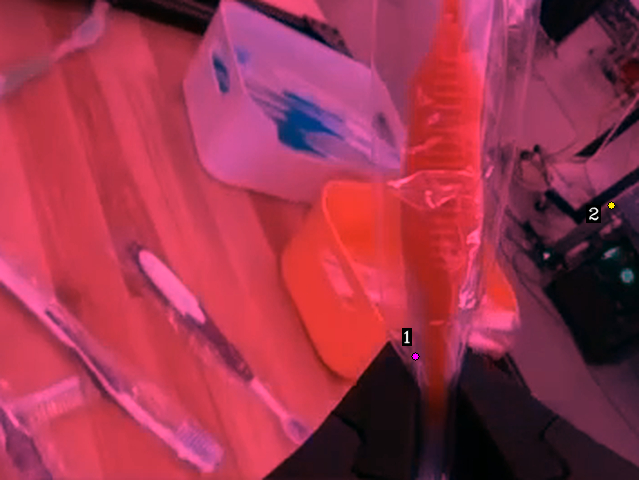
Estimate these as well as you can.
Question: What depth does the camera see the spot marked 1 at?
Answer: ~0.097m

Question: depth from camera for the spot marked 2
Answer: ~3.054m

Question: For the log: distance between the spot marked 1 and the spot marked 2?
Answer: ~3.349m

